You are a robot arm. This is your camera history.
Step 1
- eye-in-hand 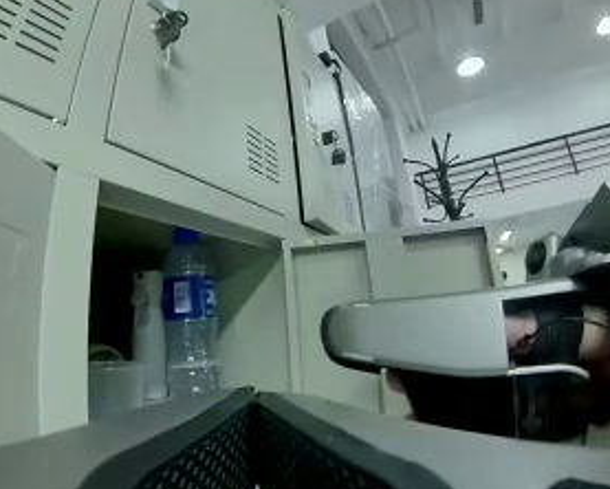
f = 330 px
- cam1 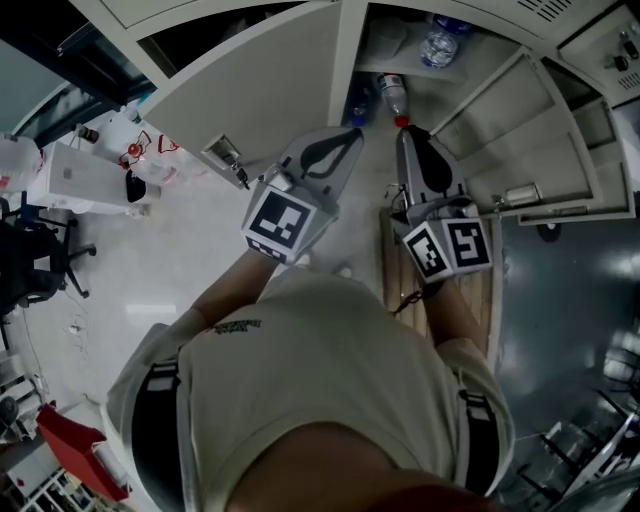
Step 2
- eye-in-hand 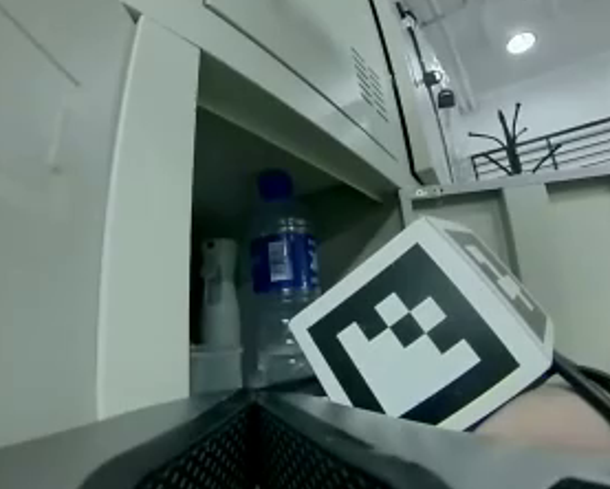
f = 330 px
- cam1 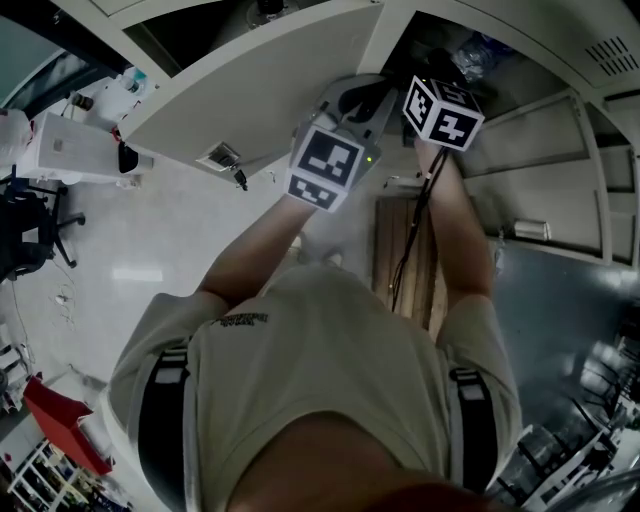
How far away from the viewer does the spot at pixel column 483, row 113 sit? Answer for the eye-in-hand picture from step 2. 5.21 meters
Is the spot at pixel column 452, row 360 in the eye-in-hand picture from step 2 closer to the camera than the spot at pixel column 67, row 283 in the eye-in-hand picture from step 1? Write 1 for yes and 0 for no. 1
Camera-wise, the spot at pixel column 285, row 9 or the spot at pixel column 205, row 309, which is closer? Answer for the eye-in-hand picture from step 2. the spot at pixel column 285, row 9
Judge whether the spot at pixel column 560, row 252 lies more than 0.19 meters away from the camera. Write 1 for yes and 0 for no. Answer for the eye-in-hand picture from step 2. 1
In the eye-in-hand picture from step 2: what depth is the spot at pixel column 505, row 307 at 0.10 meters
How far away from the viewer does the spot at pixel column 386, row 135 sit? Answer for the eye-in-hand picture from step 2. 0.32 meters
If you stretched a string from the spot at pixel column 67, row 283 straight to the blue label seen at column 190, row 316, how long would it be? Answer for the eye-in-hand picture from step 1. 0.19 meters
